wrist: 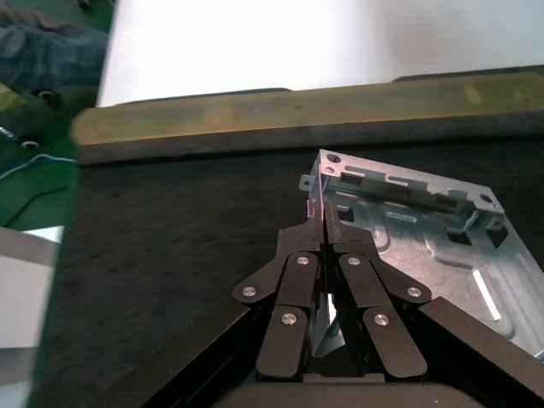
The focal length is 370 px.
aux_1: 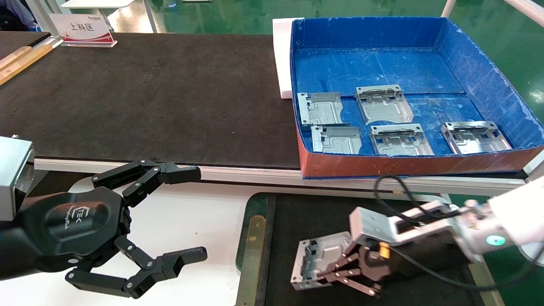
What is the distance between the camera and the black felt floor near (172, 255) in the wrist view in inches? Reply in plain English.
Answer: Its depth is about 11.5 in.
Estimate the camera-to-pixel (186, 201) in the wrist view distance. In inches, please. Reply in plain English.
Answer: About 12.2 in from the camera.
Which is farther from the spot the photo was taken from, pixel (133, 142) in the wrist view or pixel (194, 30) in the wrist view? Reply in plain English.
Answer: Pixel (194, 30) in the wrist view is further away.
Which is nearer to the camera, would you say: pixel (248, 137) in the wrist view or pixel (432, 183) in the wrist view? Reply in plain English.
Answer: Pixel (432, 183) in the wrist view.
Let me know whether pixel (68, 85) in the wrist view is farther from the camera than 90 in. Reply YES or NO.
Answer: NO
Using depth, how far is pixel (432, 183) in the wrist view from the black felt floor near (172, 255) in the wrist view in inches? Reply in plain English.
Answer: ~7.9 in
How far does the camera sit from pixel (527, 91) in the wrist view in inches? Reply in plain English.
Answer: About 11.7 in.
